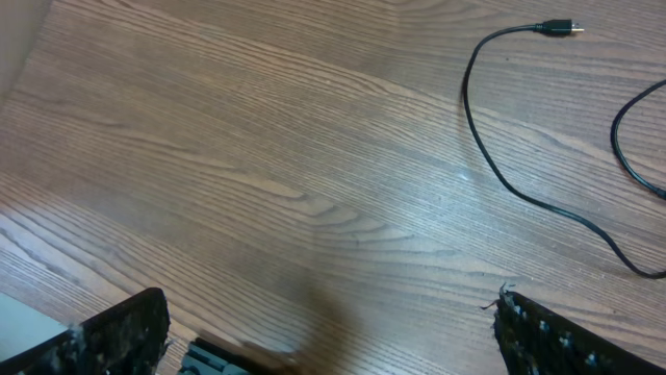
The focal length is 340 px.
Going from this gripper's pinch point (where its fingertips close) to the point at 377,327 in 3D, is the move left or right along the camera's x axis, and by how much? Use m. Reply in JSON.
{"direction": "right", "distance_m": 0.048}

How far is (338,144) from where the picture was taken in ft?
1.331

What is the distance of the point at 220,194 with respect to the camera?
16.48 inches

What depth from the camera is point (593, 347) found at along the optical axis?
0.063 meters

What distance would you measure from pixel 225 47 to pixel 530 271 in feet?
1.492

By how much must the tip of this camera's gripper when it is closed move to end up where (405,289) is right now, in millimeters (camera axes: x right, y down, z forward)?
(80, 78, 280)

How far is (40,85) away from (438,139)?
0.553 meters

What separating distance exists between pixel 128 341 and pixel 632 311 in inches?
17.68

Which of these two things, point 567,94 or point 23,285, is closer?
point 567,94

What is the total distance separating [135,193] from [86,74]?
0.191 m

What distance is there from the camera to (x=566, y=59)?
38.1cm

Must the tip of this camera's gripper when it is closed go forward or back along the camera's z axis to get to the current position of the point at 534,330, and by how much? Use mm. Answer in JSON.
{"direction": "back", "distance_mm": 18}

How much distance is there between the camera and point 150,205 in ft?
1.411

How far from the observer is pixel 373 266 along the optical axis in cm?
38.3

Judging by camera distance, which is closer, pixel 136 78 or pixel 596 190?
pixel 596 190

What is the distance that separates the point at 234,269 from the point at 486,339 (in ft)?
0.959

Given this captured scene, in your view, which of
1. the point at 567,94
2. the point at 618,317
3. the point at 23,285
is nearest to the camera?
the point at 618,317

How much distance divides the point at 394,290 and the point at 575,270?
0.191 m

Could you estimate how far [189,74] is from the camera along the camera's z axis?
445 millimetres

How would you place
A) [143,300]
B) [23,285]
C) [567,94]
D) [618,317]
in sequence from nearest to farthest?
[143,300], [618,317], [567,94], [23,285]

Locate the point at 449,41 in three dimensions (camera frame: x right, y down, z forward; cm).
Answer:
(13.7, -17.6, 40.2)

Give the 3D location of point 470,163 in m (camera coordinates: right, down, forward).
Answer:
(0.154, -0.028, 0.382)

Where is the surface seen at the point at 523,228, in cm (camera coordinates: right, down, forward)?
(20.6, 4.4, 36.6)

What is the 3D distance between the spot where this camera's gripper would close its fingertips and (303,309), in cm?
31.3

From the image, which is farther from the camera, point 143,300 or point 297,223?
point 297,223

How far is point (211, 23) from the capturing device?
1.478 feet

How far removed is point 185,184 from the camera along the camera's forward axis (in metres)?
0.427
